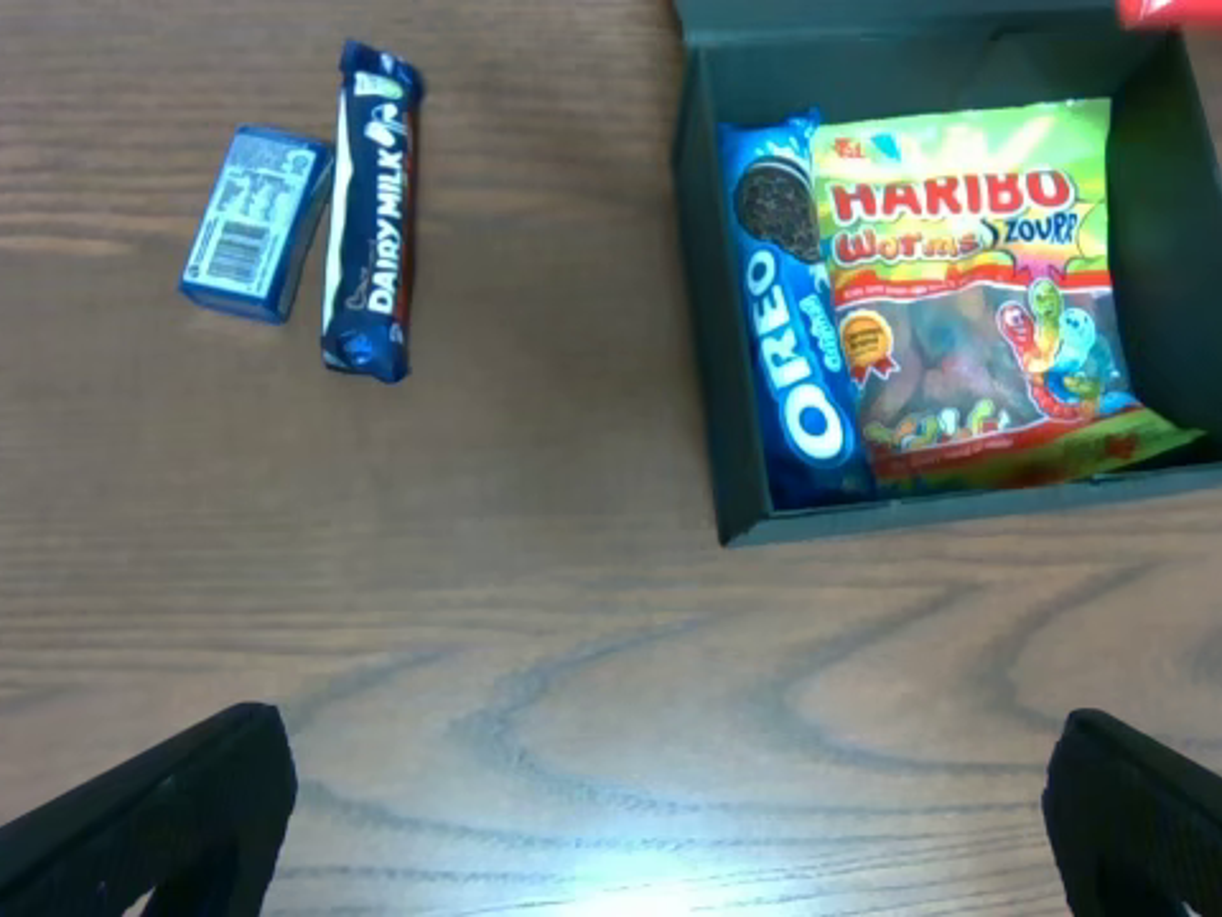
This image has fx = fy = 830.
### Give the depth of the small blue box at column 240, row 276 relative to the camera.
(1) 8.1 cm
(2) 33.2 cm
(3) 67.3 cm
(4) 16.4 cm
(2)

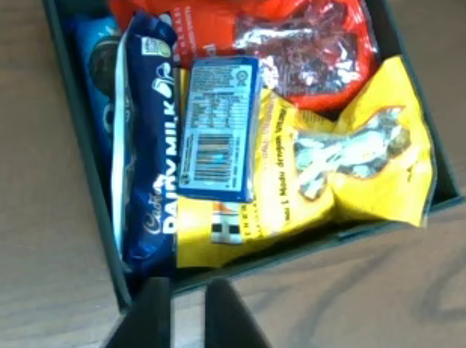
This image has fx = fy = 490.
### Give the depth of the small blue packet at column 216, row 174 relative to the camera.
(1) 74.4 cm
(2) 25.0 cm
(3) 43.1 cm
(2)

